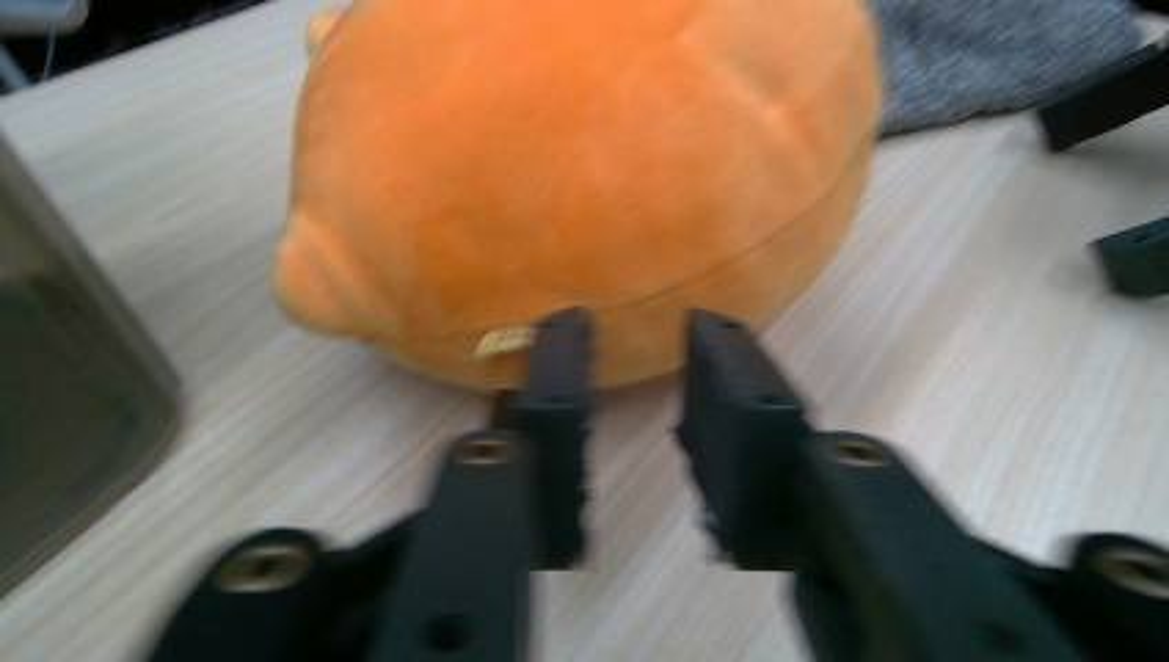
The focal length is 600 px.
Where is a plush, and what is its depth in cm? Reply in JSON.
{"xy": [580, 166], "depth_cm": 11.2}
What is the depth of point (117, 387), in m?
0.145
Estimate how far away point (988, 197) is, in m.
0.226
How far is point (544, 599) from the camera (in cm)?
13.5
